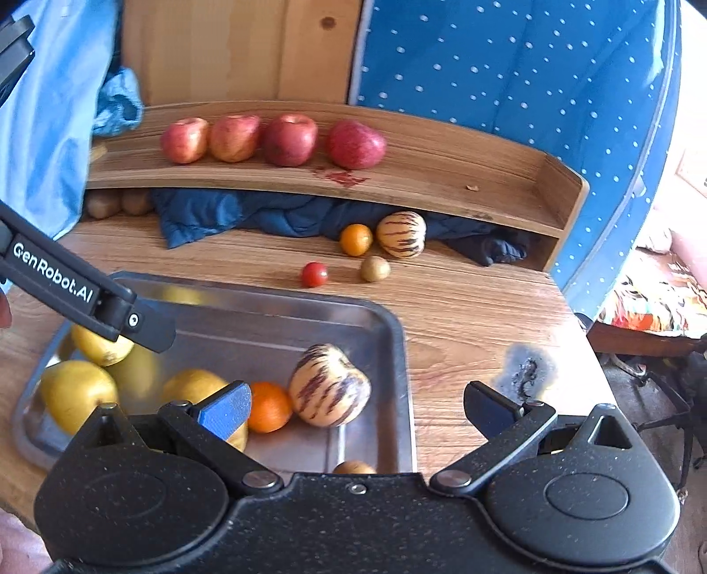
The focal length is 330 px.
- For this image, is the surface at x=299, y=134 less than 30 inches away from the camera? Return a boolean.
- True
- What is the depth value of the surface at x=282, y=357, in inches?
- 9.9 inches
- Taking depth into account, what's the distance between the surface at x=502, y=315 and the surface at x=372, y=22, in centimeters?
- 36.6 centimeters
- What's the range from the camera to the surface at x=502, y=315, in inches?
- 12.5 inches
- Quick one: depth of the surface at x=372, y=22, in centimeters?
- 28.2 centimeters
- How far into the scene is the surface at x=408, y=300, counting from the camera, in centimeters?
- 31.6 centimeters
